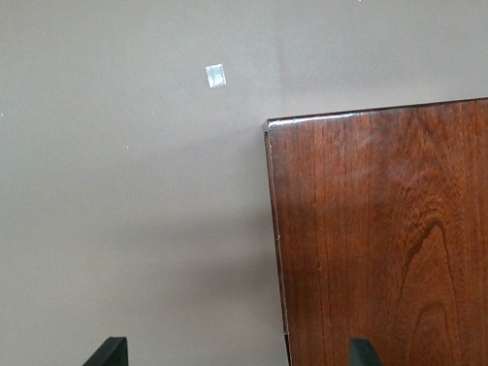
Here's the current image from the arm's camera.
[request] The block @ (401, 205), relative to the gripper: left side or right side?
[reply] Right
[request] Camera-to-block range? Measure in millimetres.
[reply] 369 millimeters
